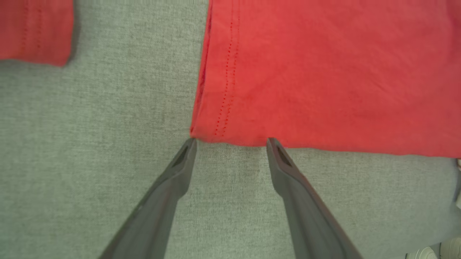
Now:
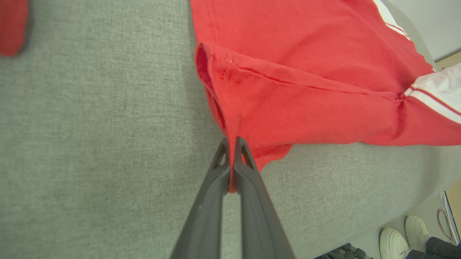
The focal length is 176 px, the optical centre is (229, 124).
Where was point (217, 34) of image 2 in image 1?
[264, 38]
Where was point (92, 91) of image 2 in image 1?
[133, 102]
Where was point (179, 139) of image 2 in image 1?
[213, 155]
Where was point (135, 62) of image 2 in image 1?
[175, 72]
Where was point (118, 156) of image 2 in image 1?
[155, 167]
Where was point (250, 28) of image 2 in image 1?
[303, 29]
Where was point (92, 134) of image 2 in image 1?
[132, 144]
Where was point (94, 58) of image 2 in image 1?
[136, 68]
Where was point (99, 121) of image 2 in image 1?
[139, 132]
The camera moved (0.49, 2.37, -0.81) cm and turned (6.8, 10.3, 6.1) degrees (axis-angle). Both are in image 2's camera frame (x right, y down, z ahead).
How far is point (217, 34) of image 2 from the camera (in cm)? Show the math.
In image 1: (264, 38)
Lens distortion: small
Corrected for the turn = (264, 38) rotated by (-6.8, -10.3, -6.1) degrees = (223, 62)
Disparity in y = 62 - 34 = 28 px
Pixels from centre = 62 - 124 = -62 px
Depth = (focal length * move down - pixels from centre * move ahead) / disparity = (176 * 2.37 - (-62) * (-0.81)) / 28 = (417.12 - 50.22) / 28 = 366.9 / 28 = 13.1 cm
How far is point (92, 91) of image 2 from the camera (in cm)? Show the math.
In image 1: (133, 102)
Lens distortion: small
Corrected for the turn = (133, 102) rotated by (-6.8, -10.3, -6.1) degrees = (87, 135)
Disparity in y = 135 - 91 = 44 px
Pixels from centre = 135 - 124 = 11 px
Depth = (focal length * move down - pixels from centre * move ahead) / disparity = (176 * 2.37 - 11 * (-0.81)) / 44 = (417.12 - (-8.91)) / 44 = 426.03 / 44 = 9.7 cm
